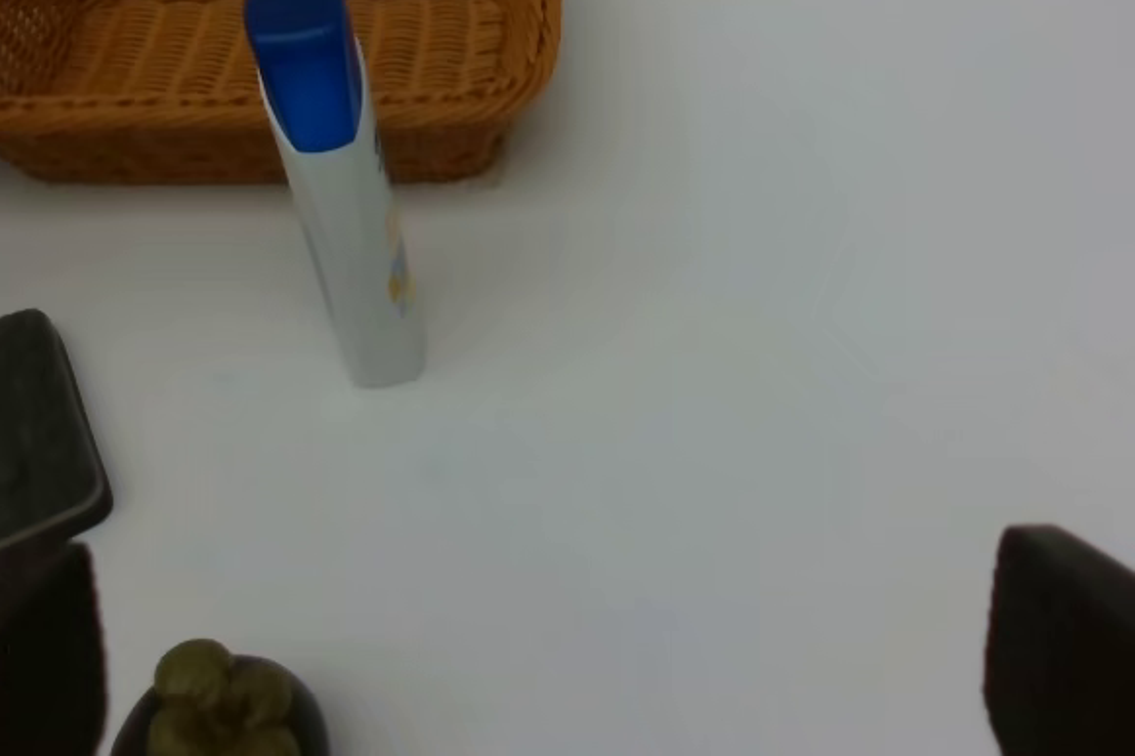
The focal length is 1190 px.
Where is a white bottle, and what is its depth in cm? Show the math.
Position in the image: (338, 172)
Edges: (289, 187), (384, 164)
Size in pixels = sqrt((384 - 289)^2 + (187 - 164)^2) = 98 px
Real size: about 3.2 cm
Distance = focal length * real size / size in pixels = 1190 * 3.2 / 98 = 38.9 cm
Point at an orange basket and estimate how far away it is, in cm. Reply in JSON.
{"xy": [217, 55], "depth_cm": 62.1}
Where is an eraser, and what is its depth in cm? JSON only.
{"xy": [16, 430], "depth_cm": 44.3}
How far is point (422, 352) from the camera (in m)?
0.469
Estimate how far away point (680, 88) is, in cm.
58.0
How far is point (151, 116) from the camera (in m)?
0.492
